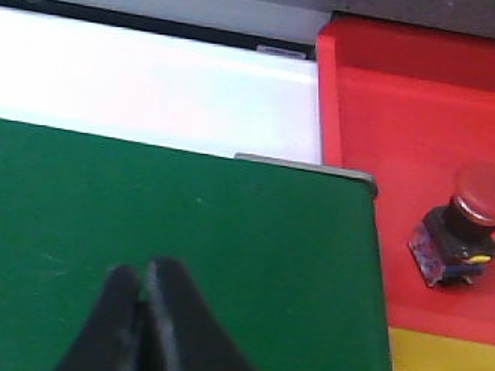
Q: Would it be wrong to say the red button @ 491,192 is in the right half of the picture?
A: no
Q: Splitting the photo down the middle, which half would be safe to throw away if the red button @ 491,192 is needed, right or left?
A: left
